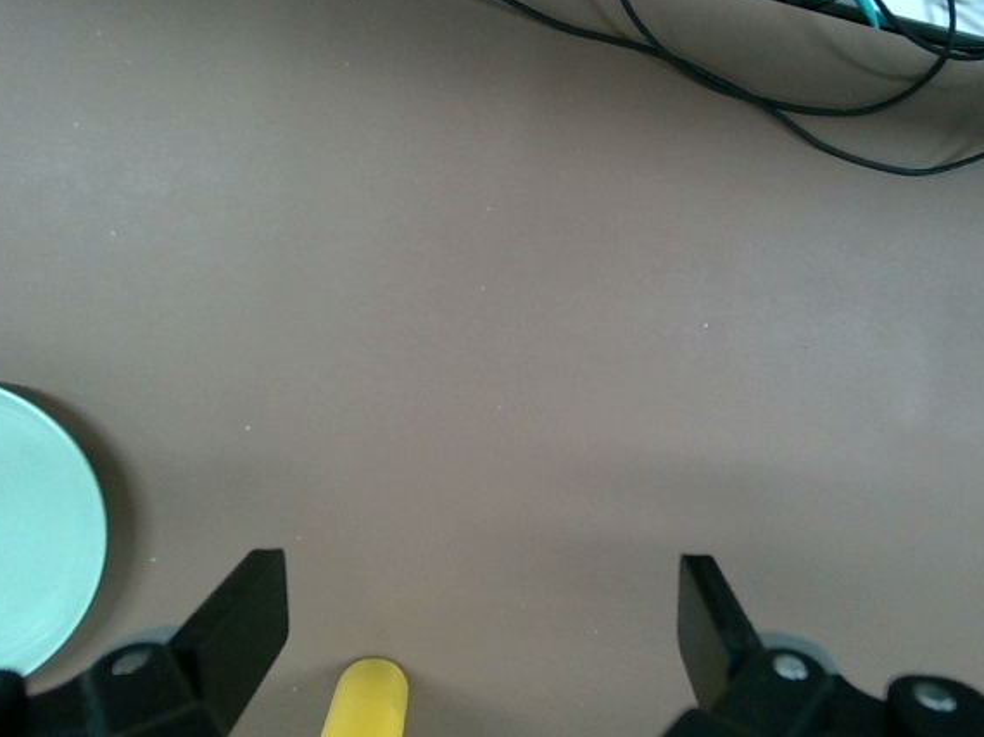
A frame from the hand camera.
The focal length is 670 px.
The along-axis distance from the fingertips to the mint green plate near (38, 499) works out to 25 centimeters.
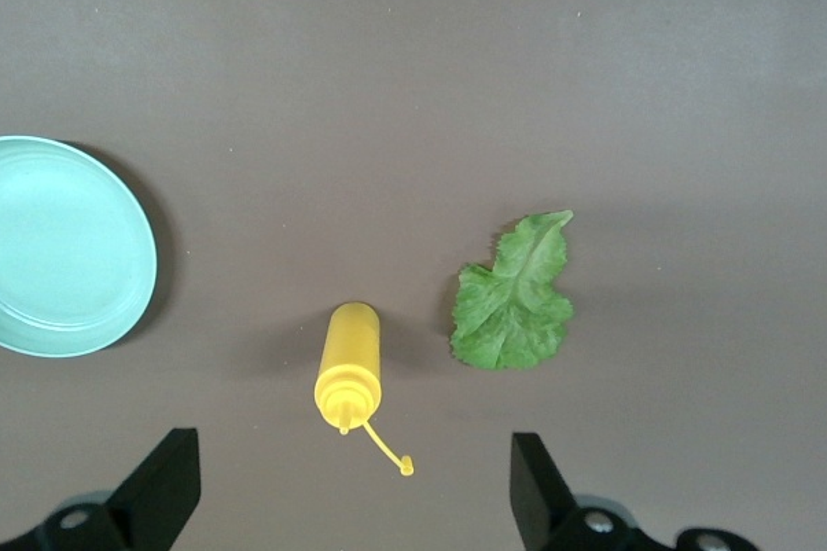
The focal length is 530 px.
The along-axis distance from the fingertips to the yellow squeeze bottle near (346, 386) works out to 20 centimeters.
